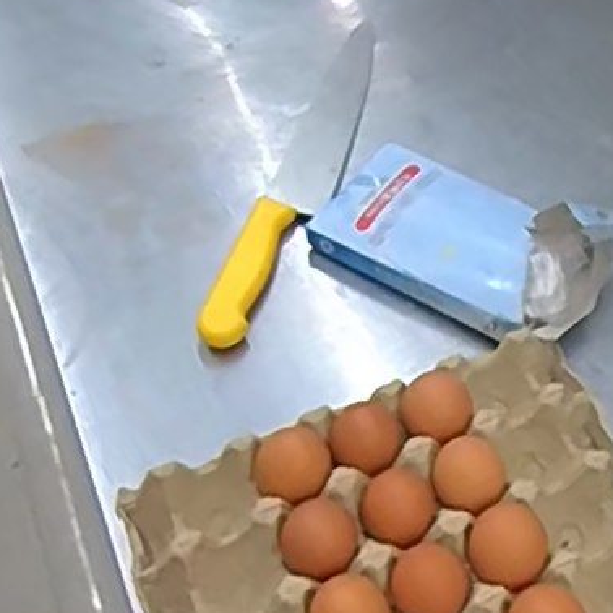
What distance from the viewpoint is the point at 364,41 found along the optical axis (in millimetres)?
909

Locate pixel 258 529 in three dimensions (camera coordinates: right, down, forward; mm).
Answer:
(-26, 128, 600)

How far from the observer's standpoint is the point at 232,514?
0.638 m

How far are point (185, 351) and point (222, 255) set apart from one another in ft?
0.266

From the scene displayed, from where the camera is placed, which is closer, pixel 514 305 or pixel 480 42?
pixel 514 305

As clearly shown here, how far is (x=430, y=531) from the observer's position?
1.922 feet

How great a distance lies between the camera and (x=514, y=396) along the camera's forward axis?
25.95 inches

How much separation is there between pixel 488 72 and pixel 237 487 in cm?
45.3

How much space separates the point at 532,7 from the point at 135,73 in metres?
0.391

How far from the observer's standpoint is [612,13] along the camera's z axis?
92.1cm

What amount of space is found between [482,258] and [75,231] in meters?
0.312

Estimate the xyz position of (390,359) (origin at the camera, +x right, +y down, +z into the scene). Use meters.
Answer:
(0.060, 0.037, 0.714)

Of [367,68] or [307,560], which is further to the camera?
[367,68]

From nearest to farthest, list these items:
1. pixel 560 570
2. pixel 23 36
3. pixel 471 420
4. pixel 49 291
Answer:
pixel 560 570 < pixel 471 420 < pixel 49 291 < pixel 23 36

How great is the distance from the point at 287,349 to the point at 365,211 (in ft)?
0.391

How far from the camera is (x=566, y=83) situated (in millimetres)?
859

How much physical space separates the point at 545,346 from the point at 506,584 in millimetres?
166

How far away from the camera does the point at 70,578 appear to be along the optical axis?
1529 mm

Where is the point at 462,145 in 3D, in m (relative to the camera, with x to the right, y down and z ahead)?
(0.132, -0.137, 0.824)

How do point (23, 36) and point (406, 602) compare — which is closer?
point (406, 602)

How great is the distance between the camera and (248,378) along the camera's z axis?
71.2 cm

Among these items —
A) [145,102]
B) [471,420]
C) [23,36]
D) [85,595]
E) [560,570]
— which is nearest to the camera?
[560,570]

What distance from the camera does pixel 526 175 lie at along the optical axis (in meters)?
0.812
